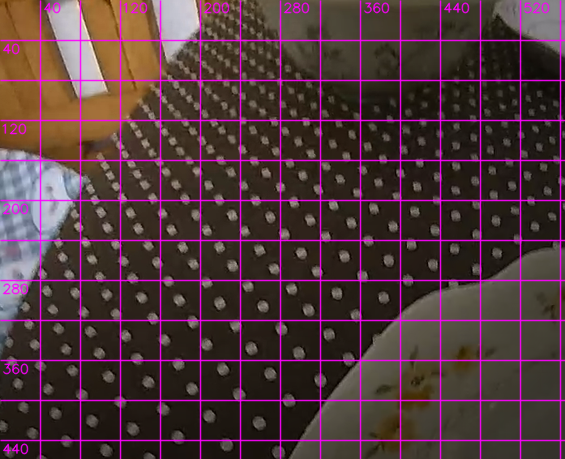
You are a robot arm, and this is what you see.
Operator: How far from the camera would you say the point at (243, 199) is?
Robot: 21.0 cm
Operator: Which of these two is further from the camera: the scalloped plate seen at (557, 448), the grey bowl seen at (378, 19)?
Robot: the grey bowl
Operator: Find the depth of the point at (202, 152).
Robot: 23.9 cm
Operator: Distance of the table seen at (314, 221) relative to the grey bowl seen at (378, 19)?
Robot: 8.7 cm
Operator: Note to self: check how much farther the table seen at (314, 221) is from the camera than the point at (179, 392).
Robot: 4.5 cm
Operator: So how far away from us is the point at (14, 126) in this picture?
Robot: 73.7 cm
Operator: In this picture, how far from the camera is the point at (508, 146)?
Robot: 22.0 cm
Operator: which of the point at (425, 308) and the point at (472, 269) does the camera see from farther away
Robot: the point at (472, 269)
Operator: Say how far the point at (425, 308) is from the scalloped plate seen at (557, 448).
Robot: 5.4 cm
